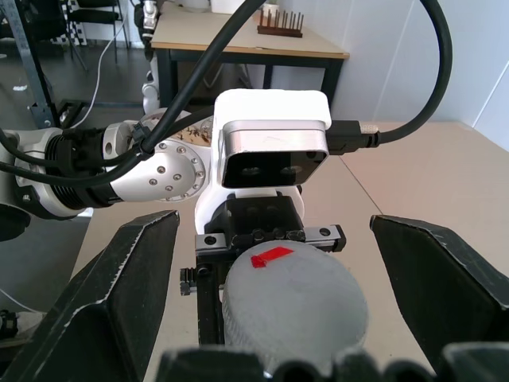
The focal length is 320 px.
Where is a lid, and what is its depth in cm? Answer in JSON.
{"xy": [294, 298], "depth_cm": 9.4}
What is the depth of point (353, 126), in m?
0.134
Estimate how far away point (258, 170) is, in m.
0.128
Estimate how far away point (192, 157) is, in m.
0.213
